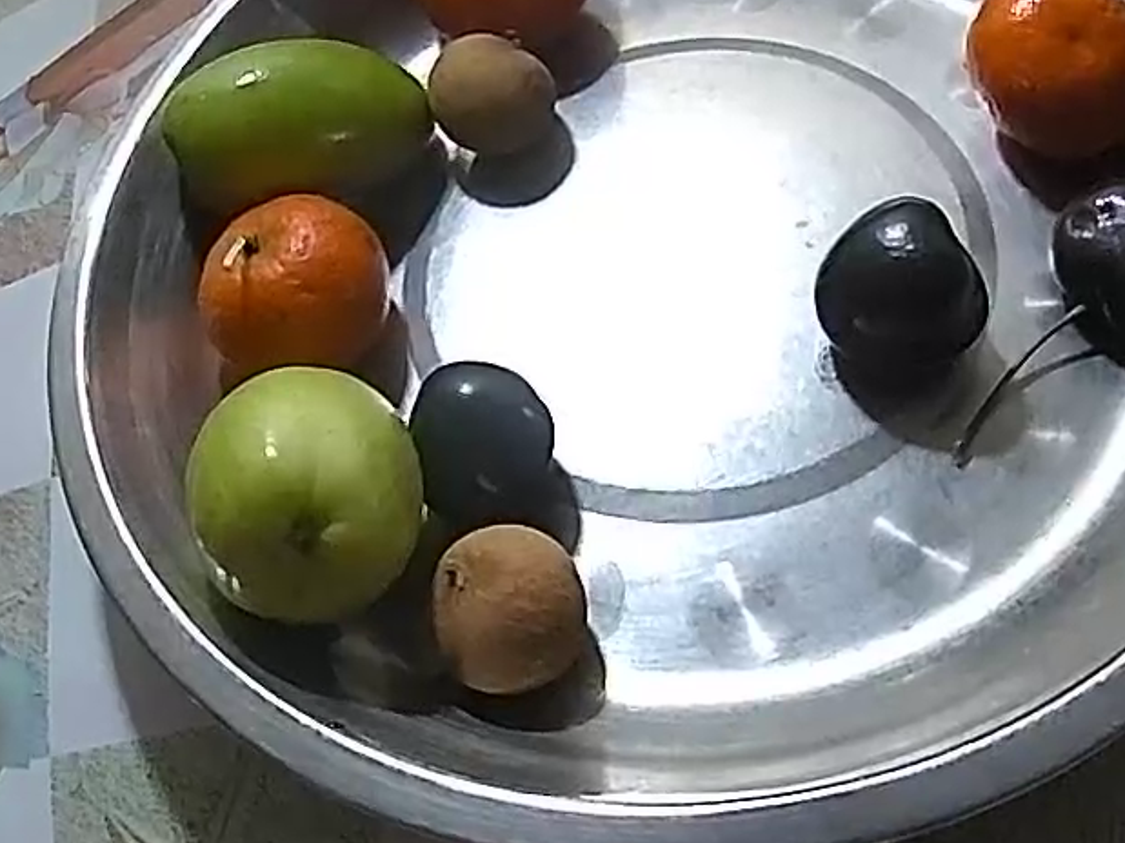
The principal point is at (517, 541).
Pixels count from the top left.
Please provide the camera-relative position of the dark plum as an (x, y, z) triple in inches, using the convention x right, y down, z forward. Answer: [-0.2, -0.9, 7.2]
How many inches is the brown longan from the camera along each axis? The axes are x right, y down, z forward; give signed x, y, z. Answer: [0.0, 0.2, 6.6]
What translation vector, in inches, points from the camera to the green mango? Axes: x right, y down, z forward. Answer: [-1.7, -3.5, 8.0]
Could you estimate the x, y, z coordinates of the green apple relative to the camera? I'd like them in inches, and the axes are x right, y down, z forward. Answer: [-1.2, -0.4, 6.2]
